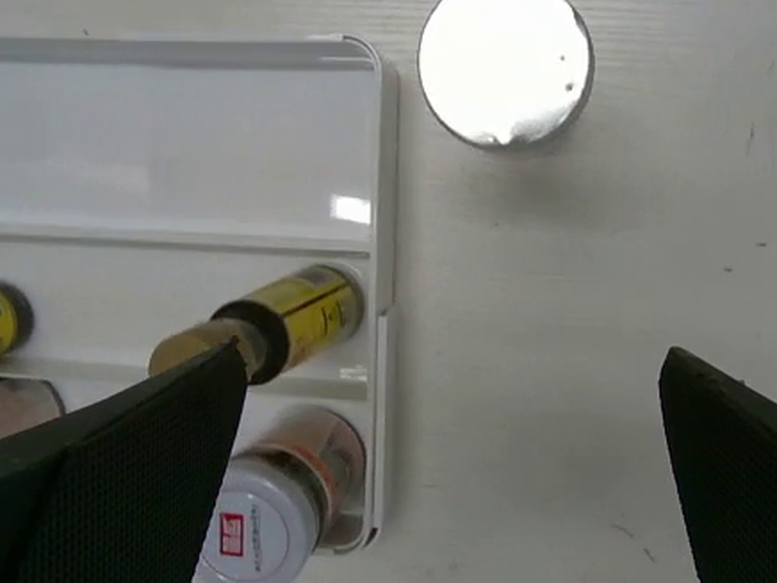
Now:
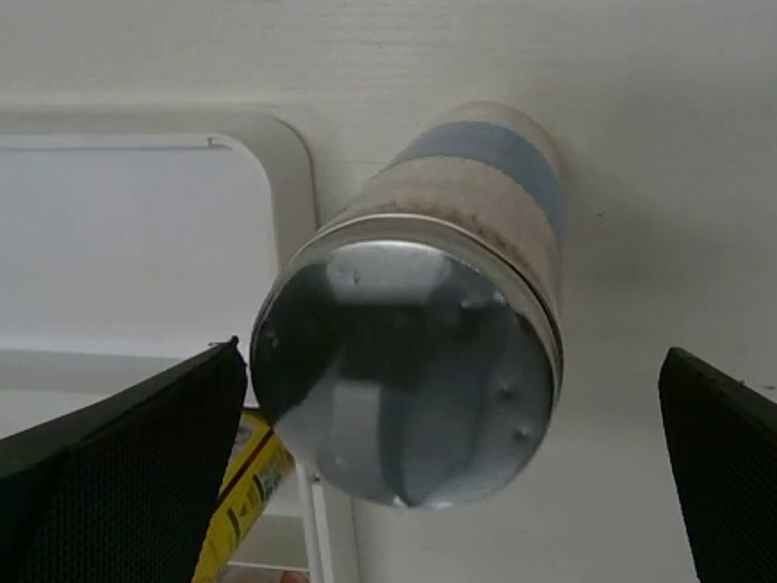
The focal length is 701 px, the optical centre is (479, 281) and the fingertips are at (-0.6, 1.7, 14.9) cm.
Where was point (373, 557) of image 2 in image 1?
[408, 430]
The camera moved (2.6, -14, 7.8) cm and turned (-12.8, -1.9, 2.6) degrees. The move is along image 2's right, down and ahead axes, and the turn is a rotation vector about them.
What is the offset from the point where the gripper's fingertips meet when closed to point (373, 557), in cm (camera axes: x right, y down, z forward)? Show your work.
In image 1: (408, 430)
Lens distortion: small
Without the rotation = (408, 430) rotated by (12.8, 1.9, -2.6) degrees = (436, 274)
Disparity in y = 274 - 557 = -283 px
Pixels from centre = 274 - 281 = -7 px
Depth = (focal length * move down - pixels from centre * move ahead) / disparity = (701 * (-14) - (-7) * 7.8) / (-283) = (-9814 - (-54.6)) / (-283) = -9759.4 / (-283) = 34.5 cm
Right of the camera = (x - centre x) * depth / focal length = (373 - 479) * 34.5 / 701 = -5.2 cm
Down from the camera = (y - centre y) * depth / focal length = (557 - 281) * 34.5 / 701 = 13.6 cm
Offset = (right, down, depth) - fingertips = (-5.2, 13.6, 34.5) - (-0.6, 1.7, 14.9) = (-4.6, 11.9, 19.6) cm
Between the fingers? no
